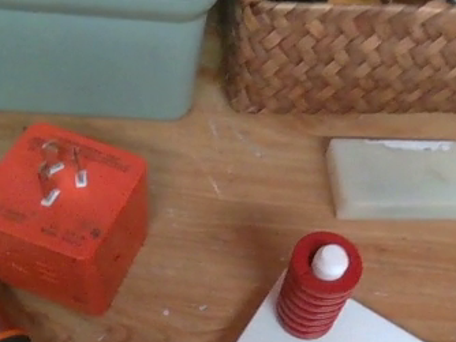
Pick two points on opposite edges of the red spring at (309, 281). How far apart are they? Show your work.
Actual span ≈ 2.7 cm
Edges: (287, 270), (347, 300)
Span in pixels = √((347 - 287)² + (300 - 270)²) = 67 px
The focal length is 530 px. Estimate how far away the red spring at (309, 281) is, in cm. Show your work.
Depth = focal length · actual span / span in pixels = 530 · 2.7 / 67 = 21.4 cm
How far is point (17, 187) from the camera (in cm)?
22.8
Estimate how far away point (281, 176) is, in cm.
32.4
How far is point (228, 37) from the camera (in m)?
0.32
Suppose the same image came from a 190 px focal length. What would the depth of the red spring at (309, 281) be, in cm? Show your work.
Depth = focal length · actual span / span in pixels = 190 · 2.7 / 67 = 7.7 cm
